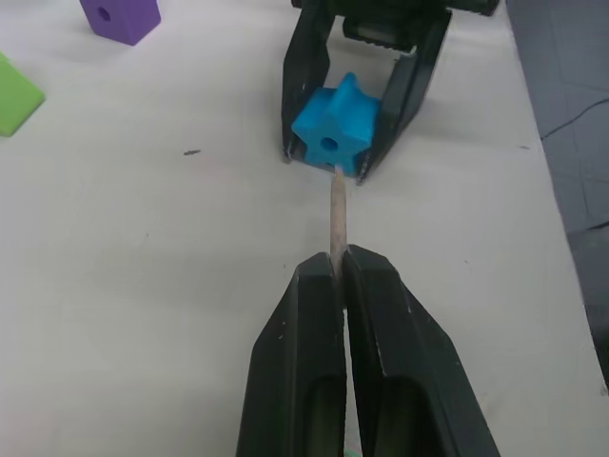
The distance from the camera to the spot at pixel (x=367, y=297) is 7.0 cm.
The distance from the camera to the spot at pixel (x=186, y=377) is 12.0 cm.
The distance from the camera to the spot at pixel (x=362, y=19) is 17.3 cm.
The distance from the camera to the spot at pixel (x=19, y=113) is 17.6 cm.
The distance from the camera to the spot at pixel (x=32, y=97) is 18.1 cm.
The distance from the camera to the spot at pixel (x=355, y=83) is 15.6 cm.
